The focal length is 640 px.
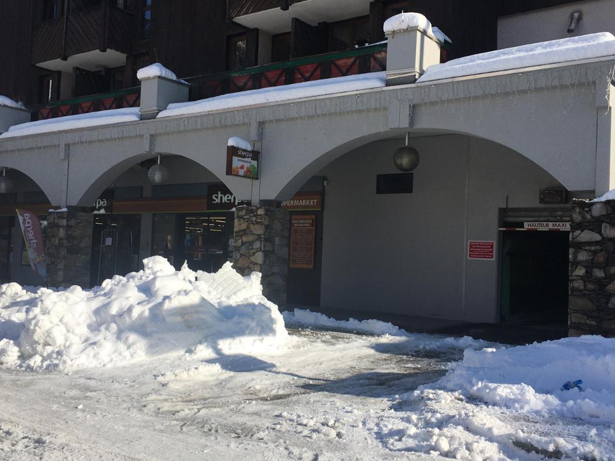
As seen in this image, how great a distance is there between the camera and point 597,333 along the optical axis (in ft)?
28.8

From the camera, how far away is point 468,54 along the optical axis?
13500mm

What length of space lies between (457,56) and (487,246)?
403cm

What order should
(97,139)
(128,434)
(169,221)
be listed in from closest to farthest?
(128,434) < (97,139) < (169,221)

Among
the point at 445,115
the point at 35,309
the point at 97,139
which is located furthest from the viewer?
the point at 97,139

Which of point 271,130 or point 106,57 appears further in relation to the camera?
point 106,57

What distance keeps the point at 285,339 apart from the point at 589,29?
891cm

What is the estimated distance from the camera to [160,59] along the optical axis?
18641mm

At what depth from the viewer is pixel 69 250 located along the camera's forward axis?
16.8 m

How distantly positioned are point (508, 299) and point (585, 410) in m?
8.09

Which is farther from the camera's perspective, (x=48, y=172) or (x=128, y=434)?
(x=48, y=172)

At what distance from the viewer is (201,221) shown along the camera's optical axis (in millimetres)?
18781

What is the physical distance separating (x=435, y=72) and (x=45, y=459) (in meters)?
8.89

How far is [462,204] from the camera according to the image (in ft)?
44.8

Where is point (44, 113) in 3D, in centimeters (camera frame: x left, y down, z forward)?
(790, -350, 1920)

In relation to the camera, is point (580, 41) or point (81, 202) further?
point (81, 202)

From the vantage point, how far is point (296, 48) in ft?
50.9

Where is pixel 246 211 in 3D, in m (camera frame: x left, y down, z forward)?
(1.26, -0.39, 13.25)

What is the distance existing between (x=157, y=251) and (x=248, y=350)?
11.6 metres

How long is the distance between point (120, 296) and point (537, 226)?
8230 millimetres

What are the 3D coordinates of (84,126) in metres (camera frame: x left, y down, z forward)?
(5.72, -2.66, 16.38)

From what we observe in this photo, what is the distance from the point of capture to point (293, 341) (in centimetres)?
977

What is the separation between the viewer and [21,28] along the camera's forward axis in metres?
22.2
